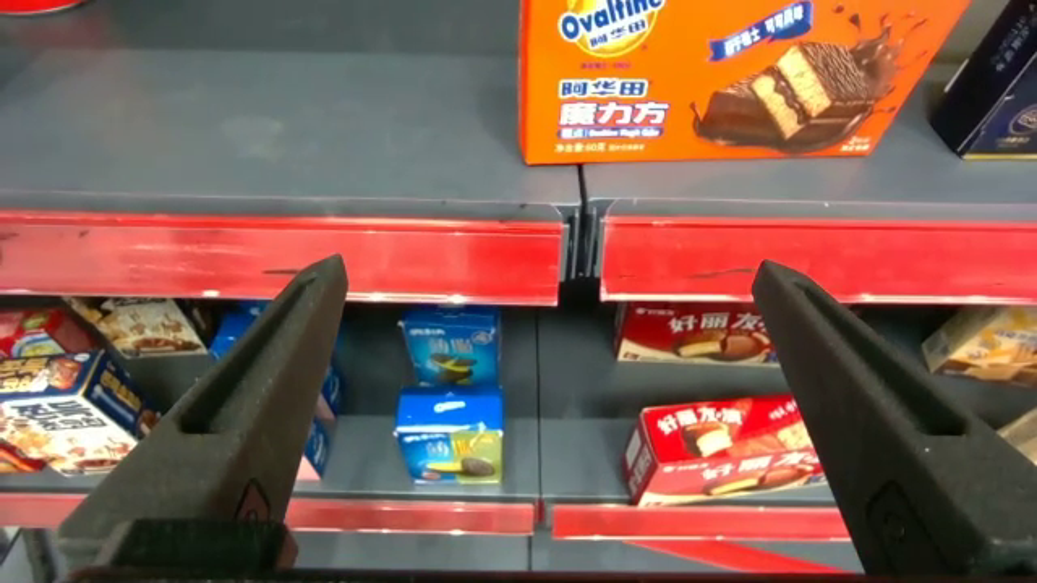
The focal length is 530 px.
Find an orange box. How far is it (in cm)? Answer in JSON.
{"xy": [665, 80], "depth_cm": 22.9}
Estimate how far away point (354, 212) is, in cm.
24.6
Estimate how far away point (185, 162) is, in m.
0.26
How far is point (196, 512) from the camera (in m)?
0.06
